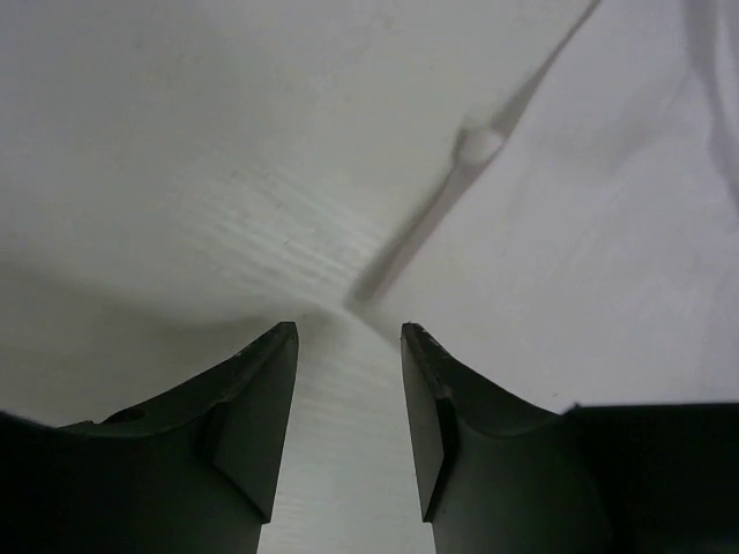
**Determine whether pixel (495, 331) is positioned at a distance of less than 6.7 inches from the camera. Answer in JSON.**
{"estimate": false}

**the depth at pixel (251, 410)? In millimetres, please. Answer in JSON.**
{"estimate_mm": 102}

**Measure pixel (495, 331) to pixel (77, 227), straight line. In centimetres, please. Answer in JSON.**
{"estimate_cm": 17.5}

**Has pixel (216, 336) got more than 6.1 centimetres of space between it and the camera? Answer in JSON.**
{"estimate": true}

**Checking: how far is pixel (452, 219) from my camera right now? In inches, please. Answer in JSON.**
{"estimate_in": 7.7}

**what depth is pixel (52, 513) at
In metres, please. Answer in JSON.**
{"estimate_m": 0.043}

